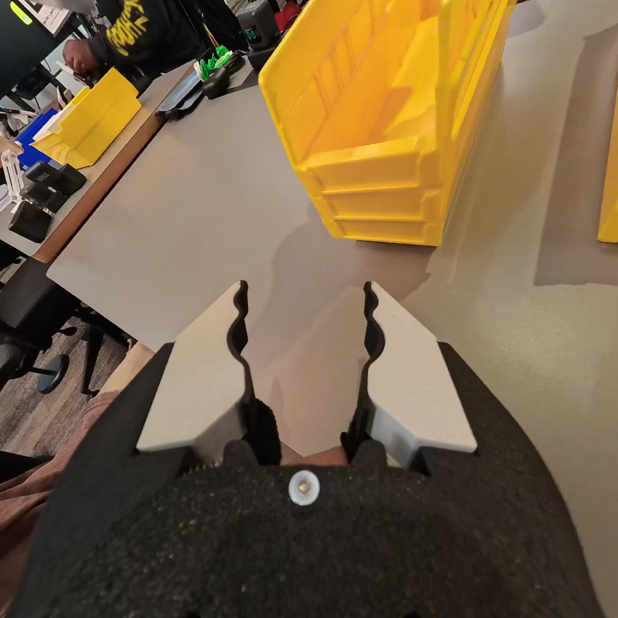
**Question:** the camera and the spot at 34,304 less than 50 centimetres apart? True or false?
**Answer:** false

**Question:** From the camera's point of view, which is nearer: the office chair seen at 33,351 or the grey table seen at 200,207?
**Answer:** the grey table

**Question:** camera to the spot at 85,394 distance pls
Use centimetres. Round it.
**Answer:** 140 centimetres

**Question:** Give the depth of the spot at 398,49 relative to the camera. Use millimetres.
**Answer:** 269 millimetres

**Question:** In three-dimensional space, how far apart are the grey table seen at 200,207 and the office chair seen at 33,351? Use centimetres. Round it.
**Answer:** 107 centimetres

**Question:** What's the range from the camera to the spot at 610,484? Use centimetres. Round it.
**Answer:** 13 centimetres

